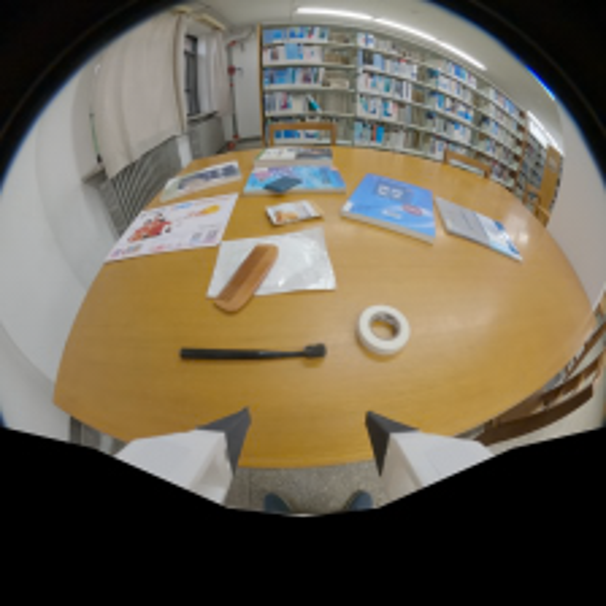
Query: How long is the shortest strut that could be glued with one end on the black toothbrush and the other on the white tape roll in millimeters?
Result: 42
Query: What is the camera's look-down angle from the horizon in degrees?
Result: 51
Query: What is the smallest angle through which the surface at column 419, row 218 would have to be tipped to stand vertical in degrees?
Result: 89
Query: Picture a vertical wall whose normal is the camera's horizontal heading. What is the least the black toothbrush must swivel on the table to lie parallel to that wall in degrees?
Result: 2
